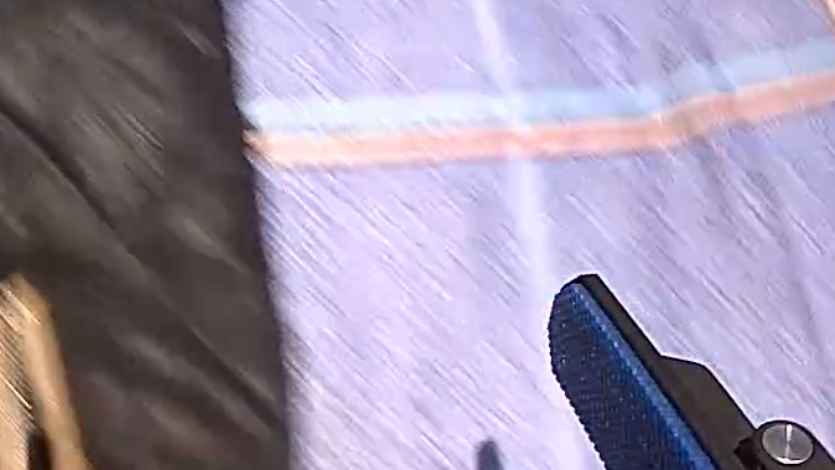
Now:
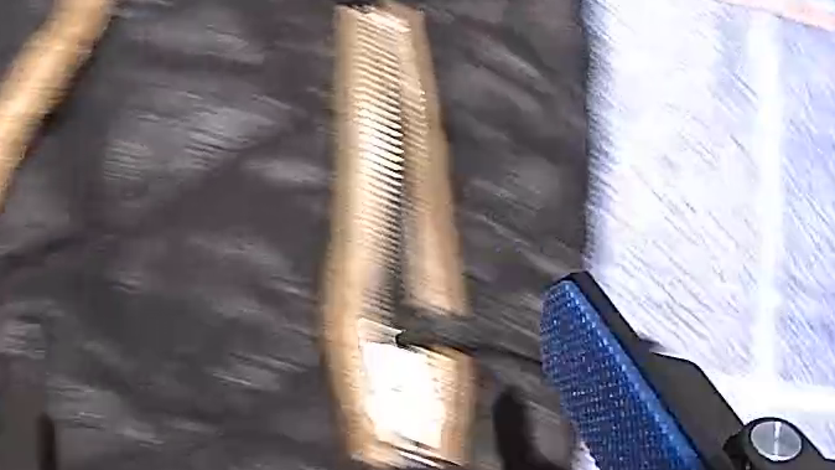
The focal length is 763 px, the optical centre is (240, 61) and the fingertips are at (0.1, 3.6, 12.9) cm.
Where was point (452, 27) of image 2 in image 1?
[86, 316]
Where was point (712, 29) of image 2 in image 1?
[452, 200]
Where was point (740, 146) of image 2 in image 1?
[508, 357]
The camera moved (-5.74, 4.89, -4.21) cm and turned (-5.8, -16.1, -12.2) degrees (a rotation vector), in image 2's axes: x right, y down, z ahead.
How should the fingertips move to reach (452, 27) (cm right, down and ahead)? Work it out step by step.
In image 1: (86, 316)
Lens distortion: small
With the camera's turn undone = (86, 316) rotated by (5.8, 16.1, 12.2) degrees = (263, 214)
Disparity in x = 263 − 452 = -189 px
Pixels from centre = 263 − 240 = 23 px
Depth = (focal length × move right − pixels from centre × move ahead) ÷ disparity = (763 × (-5.74) − 23 × (-4.21)) ÷ (-189) = (-4379.62 − (-96.83)) ÷ (-189) = -4282.79 ÷ (-189) = 22.7 cm
Right of the camera ≈ 6.5 cm
Down from the camera ≈ -1.0 cm
From the fingertips = (right, down, depth) − fingertips = (6.5, -1.0, 22.7) − (0.1, 3.6, 12.9) = (6.4, -4.6, 9.8) cm
Between the fingers? no
